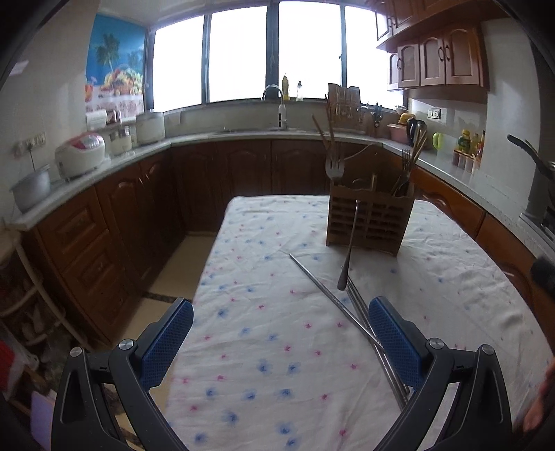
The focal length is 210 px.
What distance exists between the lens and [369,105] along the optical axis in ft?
4.713

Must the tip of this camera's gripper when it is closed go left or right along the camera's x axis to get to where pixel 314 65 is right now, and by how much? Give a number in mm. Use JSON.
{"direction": "right", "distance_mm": 304}

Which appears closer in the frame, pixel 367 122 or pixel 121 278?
pixel 121 278

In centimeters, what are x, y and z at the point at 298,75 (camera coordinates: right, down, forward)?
(17.8, -130.0, 139.5)

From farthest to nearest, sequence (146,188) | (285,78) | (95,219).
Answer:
(285,78), (146,188), (95,219)

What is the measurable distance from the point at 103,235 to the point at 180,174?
0.714 meters

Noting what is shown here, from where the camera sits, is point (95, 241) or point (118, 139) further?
point (118, 139)

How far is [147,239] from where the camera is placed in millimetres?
1065

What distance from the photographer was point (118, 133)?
43.71 inches

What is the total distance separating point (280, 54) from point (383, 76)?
2.849 ft

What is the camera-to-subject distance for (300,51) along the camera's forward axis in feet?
4.205

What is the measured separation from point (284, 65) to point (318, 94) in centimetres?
38.1

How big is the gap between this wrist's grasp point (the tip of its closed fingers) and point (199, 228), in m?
1.470

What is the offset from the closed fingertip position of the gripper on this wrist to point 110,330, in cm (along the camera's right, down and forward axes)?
(-80.3, 42.2, 60.8)

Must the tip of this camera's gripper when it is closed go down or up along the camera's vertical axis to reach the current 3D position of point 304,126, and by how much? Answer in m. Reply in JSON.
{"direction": "up", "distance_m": 0.883}

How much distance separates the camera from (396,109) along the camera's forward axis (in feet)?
4.484

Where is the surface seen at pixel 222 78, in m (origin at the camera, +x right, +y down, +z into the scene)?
(-0.474, -1.361, 1.470)

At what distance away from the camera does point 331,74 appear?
1.353 m

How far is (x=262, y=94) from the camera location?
59.46 inches

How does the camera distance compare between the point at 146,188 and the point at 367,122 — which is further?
the point at 367,122

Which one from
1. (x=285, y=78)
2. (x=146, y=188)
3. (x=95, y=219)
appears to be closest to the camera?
(x=95, y=219)

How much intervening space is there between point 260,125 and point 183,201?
843mm

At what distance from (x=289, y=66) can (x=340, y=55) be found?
1.430 feet

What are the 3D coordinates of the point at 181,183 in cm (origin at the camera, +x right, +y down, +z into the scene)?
(-64.6, -35.7, 133.7)

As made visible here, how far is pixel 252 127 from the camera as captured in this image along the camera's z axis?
5.223 ft

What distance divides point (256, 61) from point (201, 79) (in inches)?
20.12

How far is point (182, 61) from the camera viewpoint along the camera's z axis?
4.562 ft
